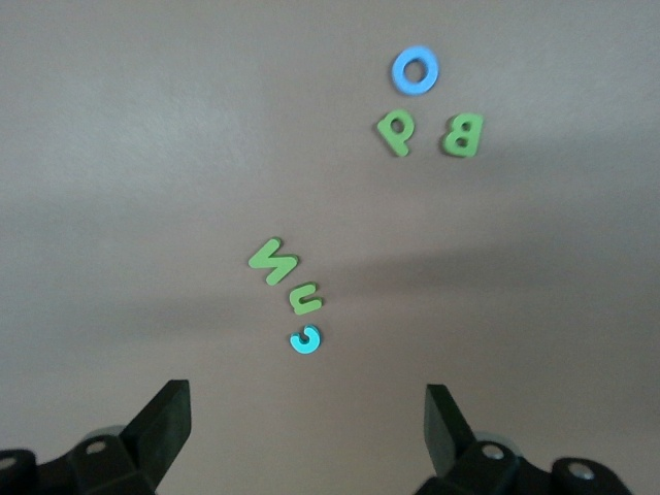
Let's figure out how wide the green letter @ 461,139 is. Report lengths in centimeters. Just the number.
2.3
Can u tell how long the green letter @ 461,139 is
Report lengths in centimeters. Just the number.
3.2
